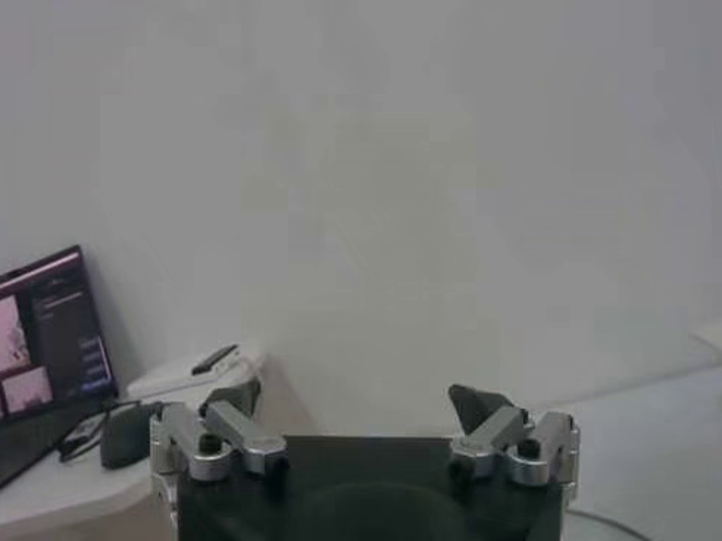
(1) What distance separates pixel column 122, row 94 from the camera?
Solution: About 717 millimetres.
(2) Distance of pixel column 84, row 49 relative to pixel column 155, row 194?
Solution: About 245 millimetres.
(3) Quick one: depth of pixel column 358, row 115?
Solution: About 662 millimetres.
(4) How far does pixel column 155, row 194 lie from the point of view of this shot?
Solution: About 735 millimetres.
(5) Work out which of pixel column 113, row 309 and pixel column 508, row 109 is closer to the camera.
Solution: Pixel column 508, row 109.
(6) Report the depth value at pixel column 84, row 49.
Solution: About 716 millimetres.
